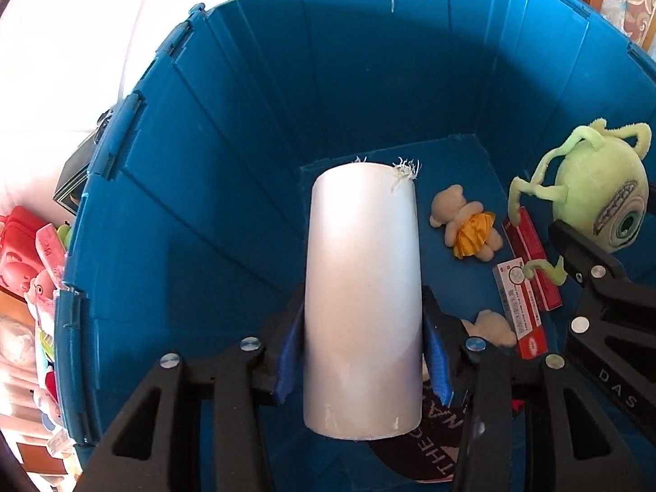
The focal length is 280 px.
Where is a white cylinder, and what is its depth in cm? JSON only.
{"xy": [362, 366], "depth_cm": 8.0}
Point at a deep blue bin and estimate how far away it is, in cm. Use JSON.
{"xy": [467, 72], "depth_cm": 33.5}
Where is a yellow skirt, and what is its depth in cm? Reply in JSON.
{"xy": [474, 231], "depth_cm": 33.5}
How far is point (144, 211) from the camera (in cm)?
11.1
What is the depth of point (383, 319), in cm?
8.6
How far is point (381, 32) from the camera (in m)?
0.273
